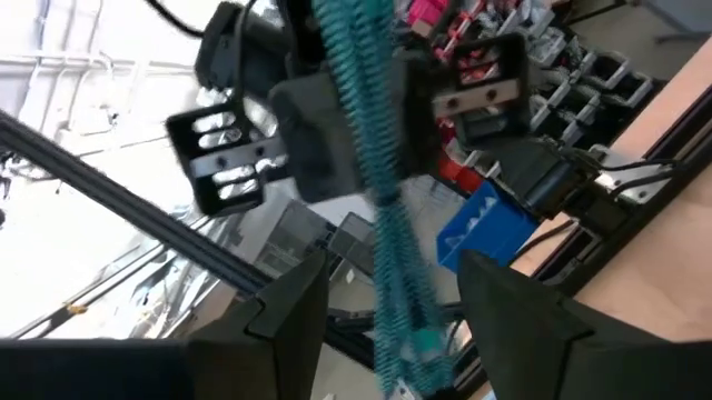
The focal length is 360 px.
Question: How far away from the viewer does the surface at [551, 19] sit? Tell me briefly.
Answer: About 1.74 m from the camera.

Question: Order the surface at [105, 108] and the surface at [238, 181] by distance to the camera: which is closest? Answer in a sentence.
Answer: The closer one is the surface at [238, 181].

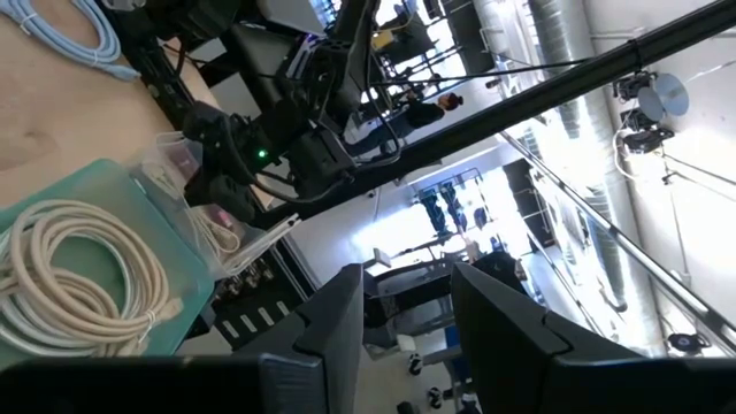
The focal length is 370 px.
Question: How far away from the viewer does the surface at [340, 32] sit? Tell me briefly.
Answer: About 0.44 m from the camera.

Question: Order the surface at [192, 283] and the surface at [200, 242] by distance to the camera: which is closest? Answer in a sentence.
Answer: The closer one is the surface at [192, 283].

